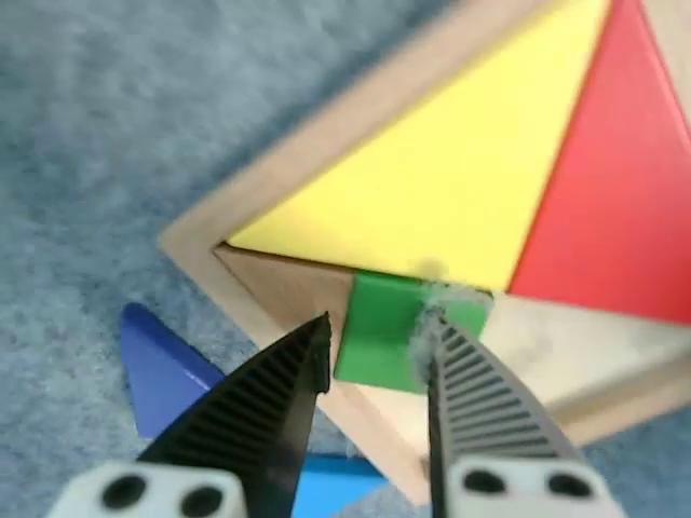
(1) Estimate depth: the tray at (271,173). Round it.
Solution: I'd estimate 11 centimetres.
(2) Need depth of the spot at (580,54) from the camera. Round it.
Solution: Close to 9 centimetres.
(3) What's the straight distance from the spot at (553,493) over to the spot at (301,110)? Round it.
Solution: It's about 9 centimetres.
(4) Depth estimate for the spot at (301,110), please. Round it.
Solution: It's 11 centimetres away.
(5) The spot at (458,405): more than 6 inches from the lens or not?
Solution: No.
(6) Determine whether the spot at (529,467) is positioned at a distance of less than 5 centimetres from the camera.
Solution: No.
